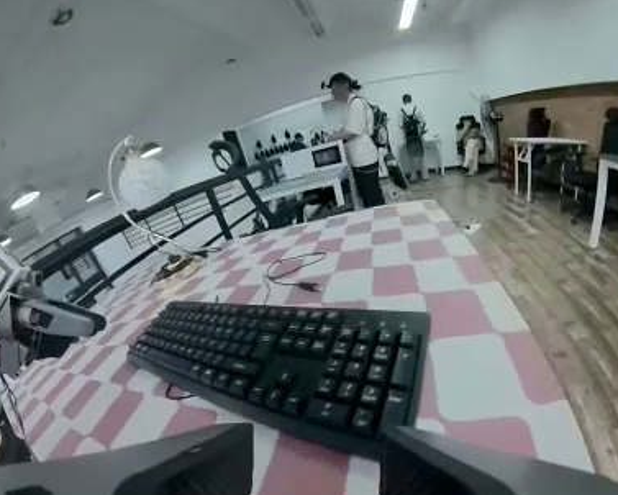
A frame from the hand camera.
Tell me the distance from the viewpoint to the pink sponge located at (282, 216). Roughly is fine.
This photo doesn't show any pink sponge.
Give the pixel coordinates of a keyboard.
(290, 356)
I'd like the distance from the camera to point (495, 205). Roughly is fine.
Depth: 277 centimeters.
